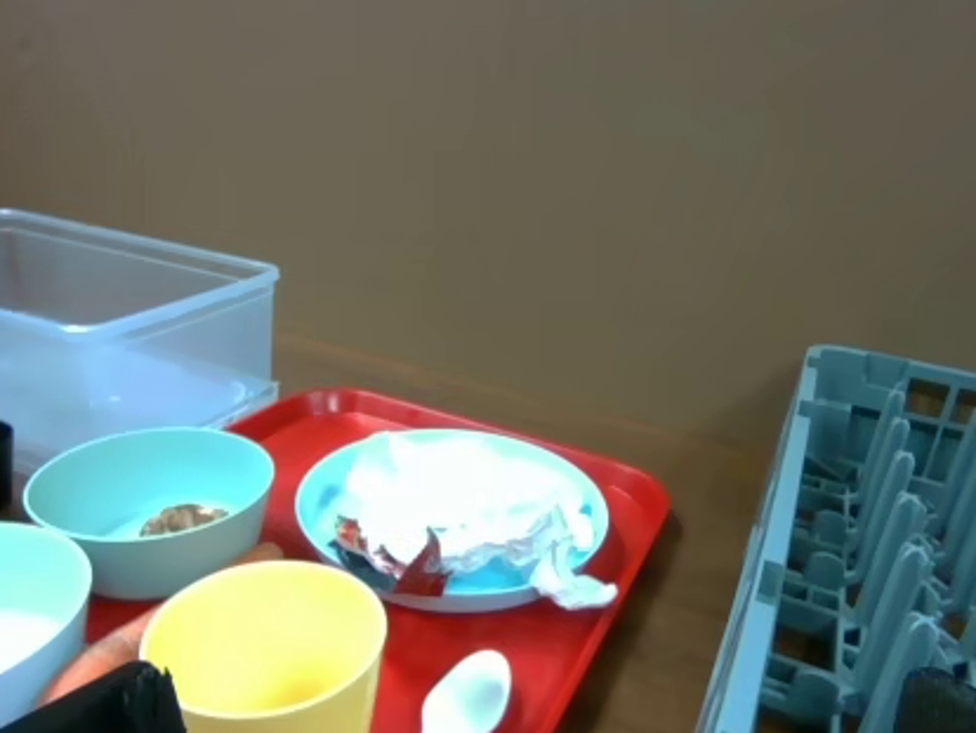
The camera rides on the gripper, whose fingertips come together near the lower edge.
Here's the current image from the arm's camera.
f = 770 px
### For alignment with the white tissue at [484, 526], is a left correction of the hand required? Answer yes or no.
yes

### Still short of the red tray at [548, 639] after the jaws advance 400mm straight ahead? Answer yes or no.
no

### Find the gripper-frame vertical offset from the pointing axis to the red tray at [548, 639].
187mm down

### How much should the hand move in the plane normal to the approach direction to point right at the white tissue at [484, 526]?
26mm left, 140mm down

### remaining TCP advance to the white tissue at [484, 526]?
about 263mm

